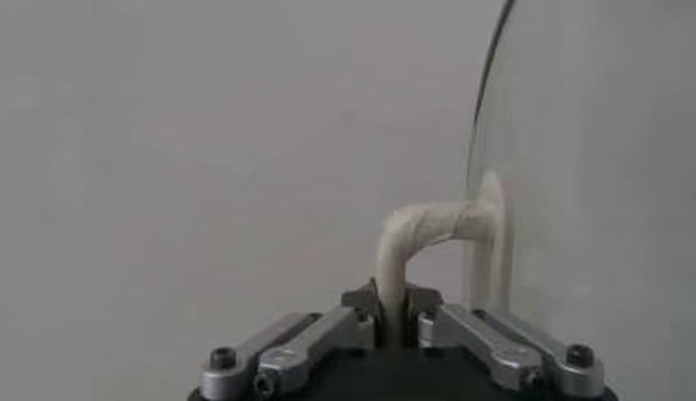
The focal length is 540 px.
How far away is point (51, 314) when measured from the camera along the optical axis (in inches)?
19.87

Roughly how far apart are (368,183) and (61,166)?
10.39 inches

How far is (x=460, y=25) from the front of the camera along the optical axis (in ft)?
1.44

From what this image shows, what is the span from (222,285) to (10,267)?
0.625 ft

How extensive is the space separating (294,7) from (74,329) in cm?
35.5

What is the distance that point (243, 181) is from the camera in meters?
0.47

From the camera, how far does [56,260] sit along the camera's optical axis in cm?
48.9

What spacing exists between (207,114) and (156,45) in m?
0.07

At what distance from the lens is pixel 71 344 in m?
0.51

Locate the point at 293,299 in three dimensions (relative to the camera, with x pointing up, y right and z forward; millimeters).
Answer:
(-90, -50, 498)

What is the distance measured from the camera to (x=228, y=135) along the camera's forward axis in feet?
1.50

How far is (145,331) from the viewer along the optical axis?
0.51 m

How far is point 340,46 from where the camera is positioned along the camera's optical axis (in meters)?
0.44

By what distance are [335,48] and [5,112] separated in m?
0.28

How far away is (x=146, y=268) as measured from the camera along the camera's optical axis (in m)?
0.49

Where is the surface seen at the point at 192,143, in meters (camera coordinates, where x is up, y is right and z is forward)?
(0.048, -0.132, 0.459)

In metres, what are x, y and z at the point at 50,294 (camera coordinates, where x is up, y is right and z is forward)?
(-0.086, -0.272, 0.499)

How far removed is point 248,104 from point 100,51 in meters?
0.13
